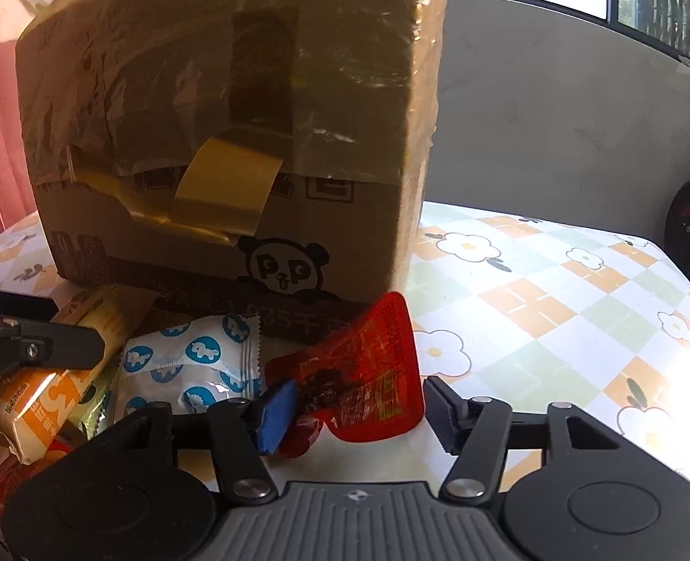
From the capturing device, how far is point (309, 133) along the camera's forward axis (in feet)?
0.45

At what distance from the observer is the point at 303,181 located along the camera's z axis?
0.15m

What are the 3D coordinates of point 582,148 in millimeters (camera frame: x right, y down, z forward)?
(932, -537, 1158)

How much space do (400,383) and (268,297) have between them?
9.0cm

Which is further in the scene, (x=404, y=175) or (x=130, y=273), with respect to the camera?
(x=130, y=273)

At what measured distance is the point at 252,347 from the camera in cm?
17.0

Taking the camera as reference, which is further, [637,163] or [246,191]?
[637,163]

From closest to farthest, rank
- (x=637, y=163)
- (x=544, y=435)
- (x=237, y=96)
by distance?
1. (x=544, y=435)
2. (x=237, y=96)
3. (x=637, y=163)

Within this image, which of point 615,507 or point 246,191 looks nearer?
point 615,507

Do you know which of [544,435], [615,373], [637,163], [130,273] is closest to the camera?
[544,435]

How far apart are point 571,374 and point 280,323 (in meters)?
0.17

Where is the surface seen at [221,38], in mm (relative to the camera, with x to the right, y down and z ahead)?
(-52, -101, 122)

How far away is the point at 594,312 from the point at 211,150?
0.26 metres

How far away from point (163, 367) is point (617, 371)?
0.817 feet

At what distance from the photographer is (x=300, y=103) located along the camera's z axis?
0.13 m

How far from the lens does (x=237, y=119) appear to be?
14.1 centimetres

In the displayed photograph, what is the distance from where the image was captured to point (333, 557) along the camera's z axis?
1.58 inches

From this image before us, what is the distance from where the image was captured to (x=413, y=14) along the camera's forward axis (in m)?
0.11

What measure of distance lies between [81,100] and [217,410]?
194mm

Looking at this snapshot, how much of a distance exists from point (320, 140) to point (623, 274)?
0.31m

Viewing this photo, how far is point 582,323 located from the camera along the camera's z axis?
0.21 meters

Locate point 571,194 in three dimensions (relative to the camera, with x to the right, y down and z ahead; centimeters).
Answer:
(92.8, -36.7, 127.2)

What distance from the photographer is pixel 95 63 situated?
5.40 inches
